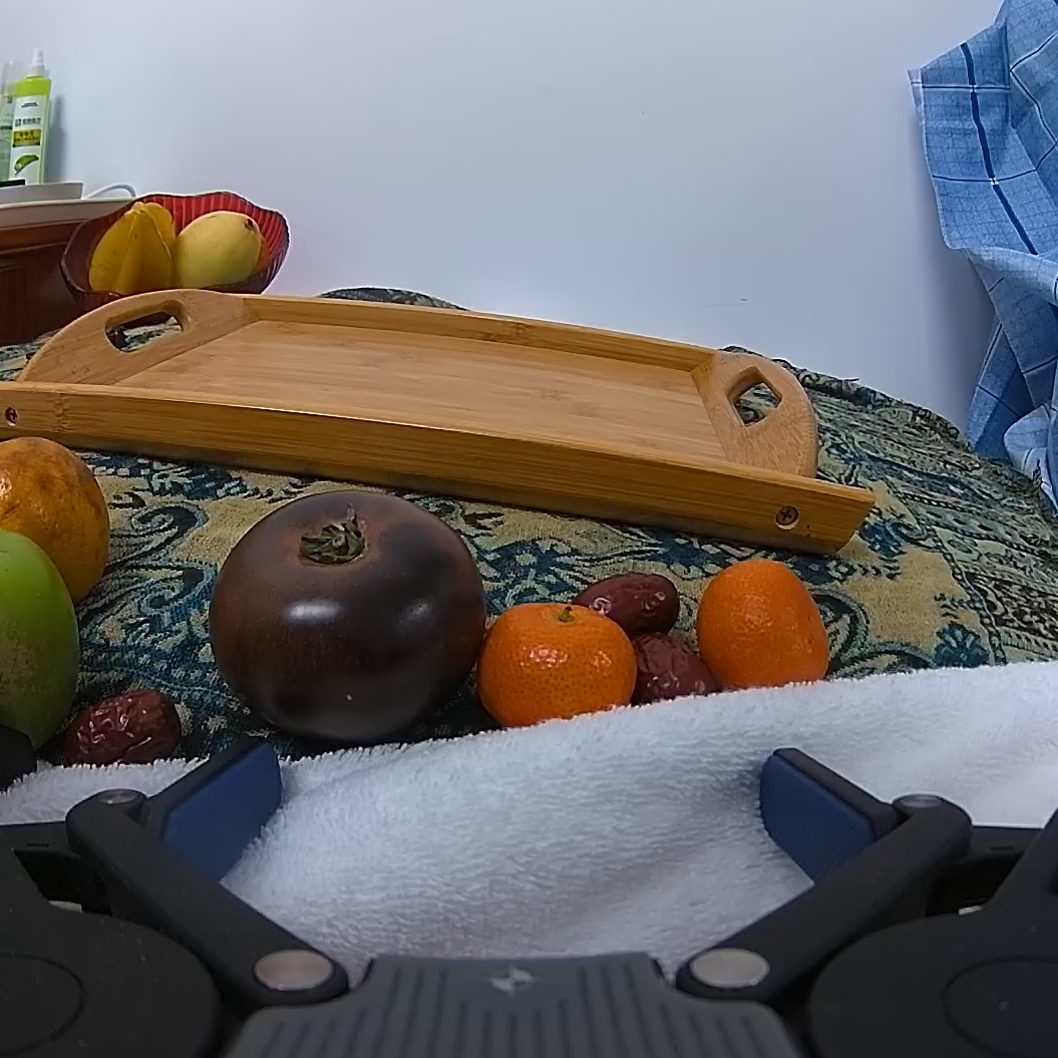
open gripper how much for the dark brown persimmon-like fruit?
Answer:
6.2 centimetres
